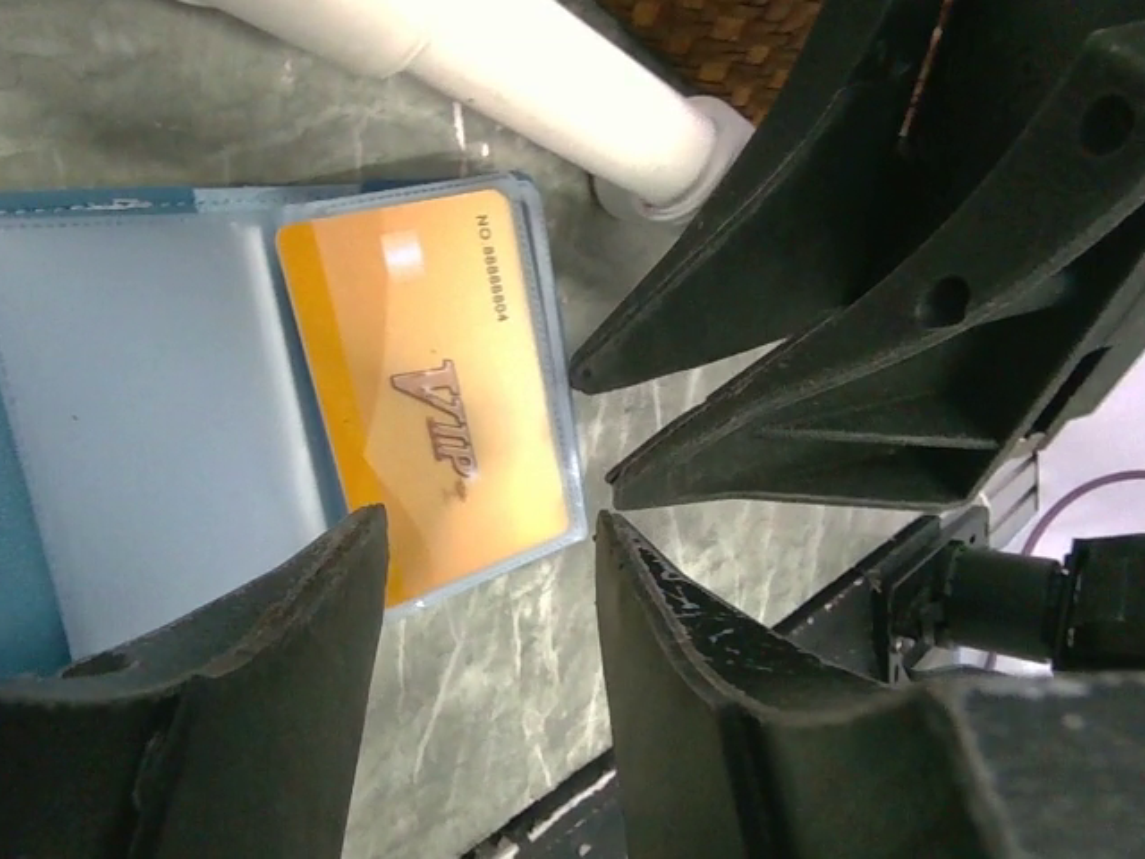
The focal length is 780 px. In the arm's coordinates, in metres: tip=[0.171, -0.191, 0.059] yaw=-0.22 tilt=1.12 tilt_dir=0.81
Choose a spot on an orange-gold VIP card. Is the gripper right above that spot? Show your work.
Orange-gold VIP card: pixel (415, 267)
Going straight down, the gripper lands at: (342, 504)
Offset right in the picture ≈ 0.002 m
Offset up in the picture ≈ 0.054 m
Picture right, in the arm's axes = (cos(yaw), sin(yaw)) = (cos(-0.22), sin(-0.22)) = (0.976, -0.218)
Picture up, in the arm's axes = (-sin(yaw), cos(yaw)) = (0.218, 0.976)
Move = offset right × picture right + offset up × picture up = 0.002 × (0.976, -0.218) + 0.054 × (0.218, 0.976) = (0.014, 0.052) m
Target = tip + move = (0.171, -0.191) + (0.014, 0.052) = (0.185, -0.139) m
Length of the move = √(0.014² + 0.052²) = 0.054 m
Lined up (within 0.02 m)? 0.054 ≥ 0.02, so no
